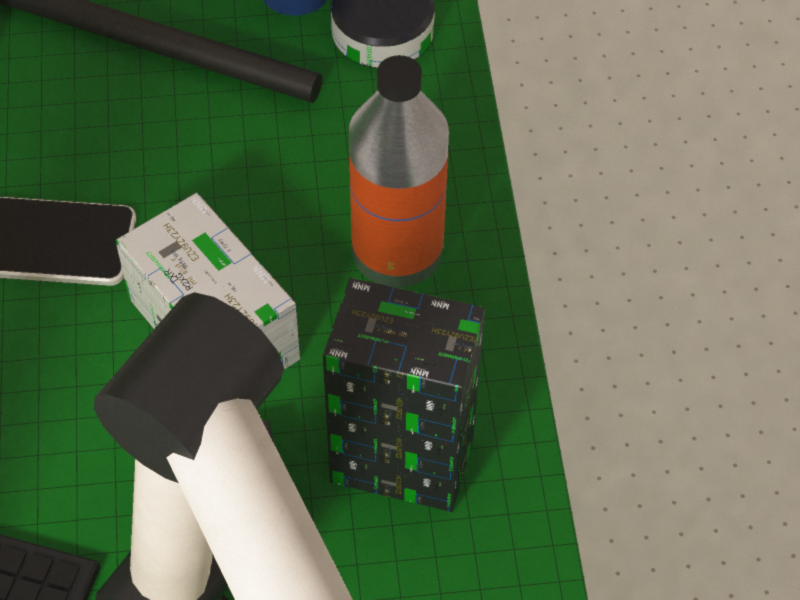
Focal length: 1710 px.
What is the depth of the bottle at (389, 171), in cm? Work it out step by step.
Actual size ≈ 6.7 cm
Opposite edges: (350, 171), (446, 171)
Apparent size = 446 - 350 = 96 px
Depth = focal length · actual size / apparent size = 1710 · 6.7 / 96 = 119.3 cm
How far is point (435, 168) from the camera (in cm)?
118.2
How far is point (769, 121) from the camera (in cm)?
220.1
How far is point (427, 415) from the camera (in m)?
1.078
